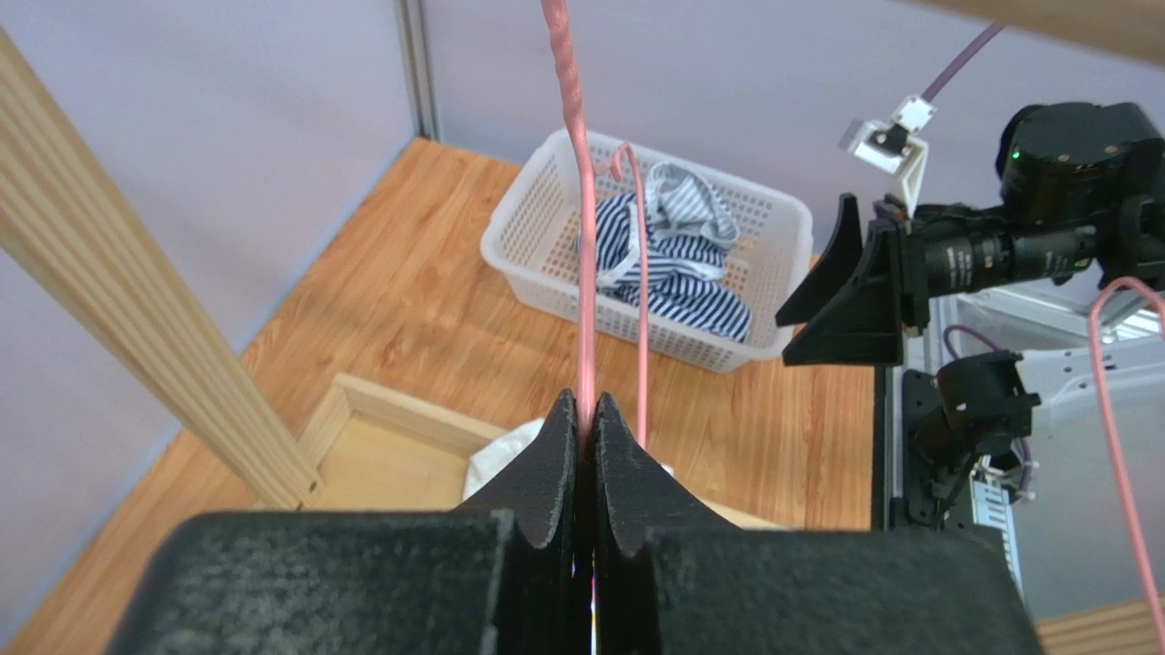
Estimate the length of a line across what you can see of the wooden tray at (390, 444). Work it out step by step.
Physical size ≈ 15.9 cm
Edge pixels: (303, 432), (463, 487)
Apparent size = √((463 − 303)² + (487 − 432)²) = 169 px
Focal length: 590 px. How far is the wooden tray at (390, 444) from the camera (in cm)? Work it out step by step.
Depth = focal length × physical size ÷ apparent size = 590 × 15.9 ÷ 169 = 55.5 cm
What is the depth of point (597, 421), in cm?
12.4
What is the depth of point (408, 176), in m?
0.84
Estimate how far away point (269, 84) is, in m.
0.59
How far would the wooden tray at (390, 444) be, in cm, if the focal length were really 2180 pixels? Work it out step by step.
Depth = focal length × physical size ÷ apparent size = 2180 × 15.9 ÷ 169 = 205.1 cm
